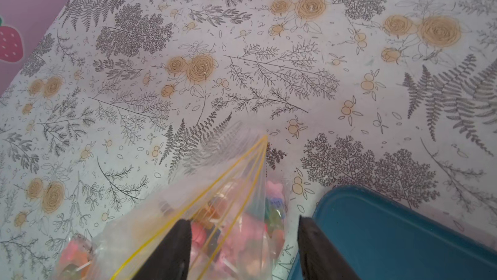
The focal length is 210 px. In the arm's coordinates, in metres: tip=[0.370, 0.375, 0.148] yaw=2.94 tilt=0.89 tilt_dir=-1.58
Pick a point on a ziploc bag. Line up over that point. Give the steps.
Ziploc bag: pixel (230, 250)
Where the gripper would land: (273, 220)
Error right in the image ≈ -0.038 m
Error up in the image ≈ -0.023 m
Image right, in the arm's axes = (cos(yaw), sin(yaw)) = (cos(2.94), sin(2.94)) = (-0.980, 0.200)
Image up, in the arm's axes = (-sin(yaw), cos(yaw)) = (-0.200, -0.980)
Move = error right * image right + error up * image up = -0.038 * (-0.980, 0.200) + (-0.023) * (-0.200, -0.980) = (0.042, 0.015) m
New position = tip + move = (0.370, 0.375) + (0.042, 0.015) = (0.412, 0.390) m
Distance to move = sqrt(0.042^2 + 0.015^2) = 0.045 m
Lined up to begin with (within 0.02 m)? 0.045 >= 0.02, so no
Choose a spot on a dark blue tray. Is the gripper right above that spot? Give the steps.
Dark blue tray: pixel (411, 258)
Where the gripper would land: (273, 220)
Error right in the image ≈ 0.114 m
Error up in the image ≈ -0.025 m
Image right, in the arm's axes = (cos(yaw), sin(yaw)) = (cos(2.94), sin(2.94)) = (-0.980, 0.200)
Image up, in the arm's axes = (-sin(yaw), cos(yaw)) = (-0.200, -0.980)
Move = error right * image right + error up * image up = 0.114 * (-0.980, 0.200) + (-0.025) * (-0.200, -0.980) = (-0.107, 0.047) m
New position = tip + move = (0.370, 0.375) + (-0.107, 0.047) = (0.263, 0.422) m
Distance to move = sqrt((-0.107)^2 + 0.047^2) = 0.117 m
Lined up (within 0.02 m)? 0.117 >= 0.02, so no
